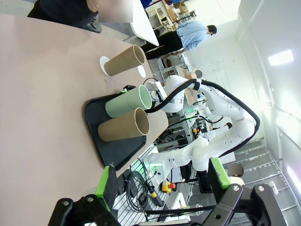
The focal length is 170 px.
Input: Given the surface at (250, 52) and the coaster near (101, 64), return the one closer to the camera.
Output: coaster near (101, 64)
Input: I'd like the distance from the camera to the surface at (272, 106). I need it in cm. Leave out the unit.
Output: 386
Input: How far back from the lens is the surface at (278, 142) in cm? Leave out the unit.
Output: 383
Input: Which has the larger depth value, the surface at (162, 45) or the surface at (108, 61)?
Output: surface at (162, 45)
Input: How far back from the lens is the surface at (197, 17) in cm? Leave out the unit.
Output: 459
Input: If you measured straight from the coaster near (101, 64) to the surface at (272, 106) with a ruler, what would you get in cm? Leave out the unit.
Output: 477
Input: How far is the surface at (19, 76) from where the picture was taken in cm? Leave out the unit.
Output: 33
